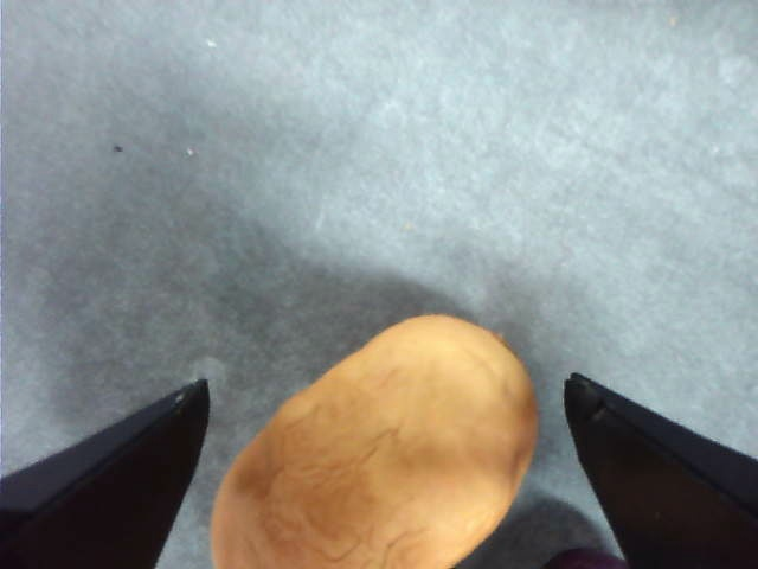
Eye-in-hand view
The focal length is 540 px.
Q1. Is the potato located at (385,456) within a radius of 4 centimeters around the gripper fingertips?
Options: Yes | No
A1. Yes

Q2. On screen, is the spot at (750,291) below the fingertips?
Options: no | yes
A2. no

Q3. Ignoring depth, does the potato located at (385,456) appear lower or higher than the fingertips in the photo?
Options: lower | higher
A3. lower

